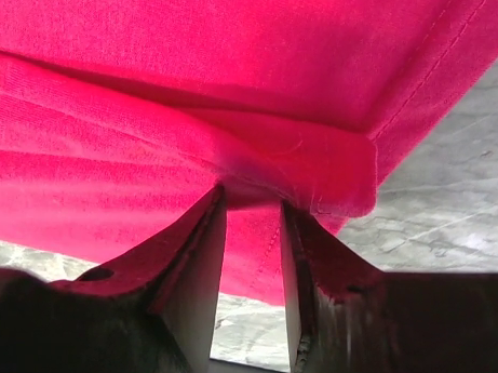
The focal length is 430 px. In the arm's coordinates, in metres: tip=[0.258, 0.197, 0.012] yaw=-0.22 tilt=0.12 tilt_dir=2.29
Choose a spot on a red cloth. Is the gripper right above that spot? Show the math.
Red cloth: pixel (126, 49)
Going straight down, the gripper lands at: (251, 197)
Gap right in the picture ~ -0.031 m
Gap up in the picture ~ 0.060 m
Picture right, in the arm's axes = (cos(yaw), sin(yaw)) = (cos(-0.22), sin(-0.22)) = (0.976, -0.218)
Picture up, in the arm's axes = (-sin(yaw), cos(yaw)) = (0.218, 0.976)
Move = gap right * picture right + gap up * picture up = -0.031 * (0.976, -0.218) + 0.060 * (0.218, 0.976) = (-0.017, 0.065) m
Target = tip + move = (0.258, 0.197) + (-0.017, 0.065) = (0.241, 0.262) m
Distance to move = sqrt((-0.017)**2 + 0.065**2) = 0.067 m
Lined up (within 0.02 m)? 0.067 >= 0.02, so no
